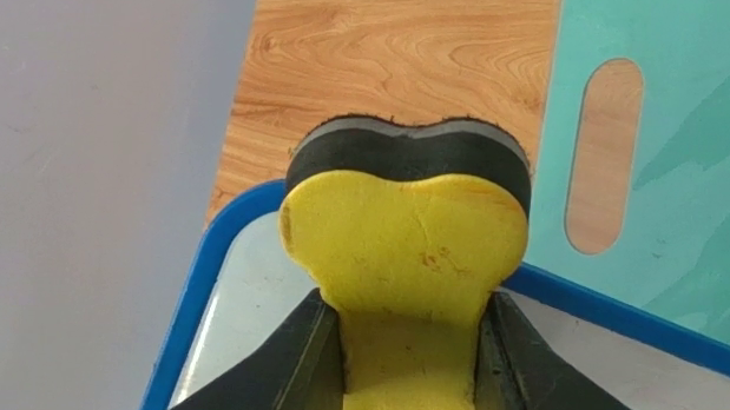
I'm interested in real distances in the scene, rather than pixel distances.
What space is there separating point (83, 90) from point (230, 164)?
126 mm

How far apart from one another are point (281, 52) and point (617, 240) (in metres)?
0.333

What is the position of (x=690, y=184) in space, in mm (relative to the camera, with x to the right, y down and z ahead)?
(124, -8, 282)

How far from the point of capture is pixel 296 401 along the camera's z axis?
92mm

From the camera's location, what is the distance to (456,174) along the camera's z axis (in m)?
0.109

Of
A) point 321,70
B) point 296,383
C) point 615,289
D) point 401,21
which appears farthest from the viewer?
point 321,70

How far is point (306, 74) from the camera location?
52.7cm

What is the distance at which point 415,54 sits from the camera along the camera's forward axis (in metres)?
0.433

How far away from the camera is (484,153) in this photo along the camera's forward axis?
0.373ft

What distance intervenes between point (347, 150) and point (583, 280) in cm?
22.6

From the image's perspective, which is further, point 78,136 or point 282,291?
point 78,136

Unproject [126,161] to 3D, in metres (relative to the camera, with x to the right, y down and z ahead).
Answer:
(-0.191, -0.035, 0.625)

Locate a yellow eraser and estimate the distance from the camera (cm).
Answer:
(406, 238), 11.4 cm

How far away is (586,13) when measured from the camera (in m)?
0.336

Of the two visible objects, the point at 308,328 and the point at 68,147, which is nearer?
the point at 308,328

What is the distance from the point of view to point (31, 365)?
61.9cm

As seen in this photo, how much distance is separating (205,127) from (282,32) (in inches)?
4.97

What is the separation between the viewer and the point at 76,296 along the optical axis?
0.626 meters
